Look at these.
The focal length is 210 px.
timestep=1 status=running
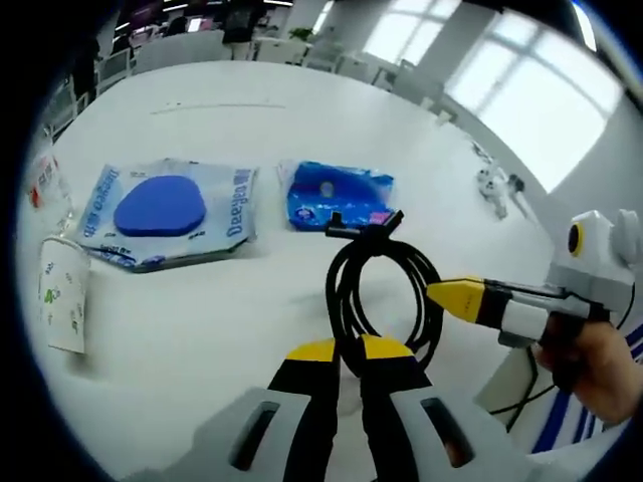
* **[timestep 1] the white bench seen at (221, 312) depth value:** 0.14m
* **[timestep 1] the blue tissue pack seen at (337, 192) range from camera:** 0.24m
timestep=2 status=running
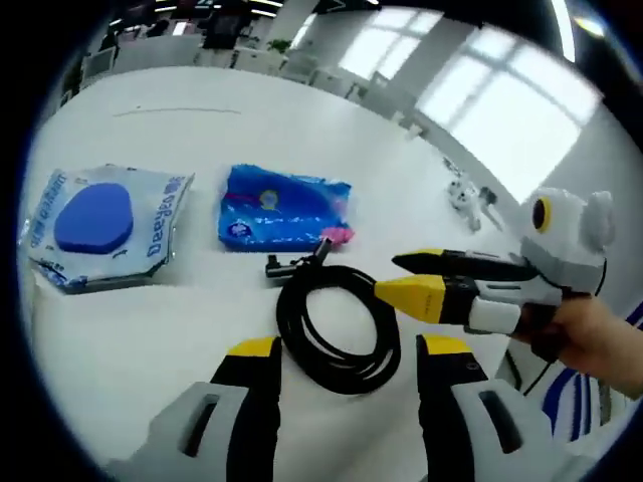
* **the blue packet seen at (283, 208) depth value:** 0.20m
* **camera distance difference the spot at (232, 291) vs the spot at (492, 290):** 0.03m
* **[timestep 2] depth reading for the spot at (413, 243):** 0.30m
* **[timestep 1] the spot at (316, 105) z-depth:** 0.42m
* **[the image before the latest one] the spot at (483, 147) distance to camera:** 1.65m
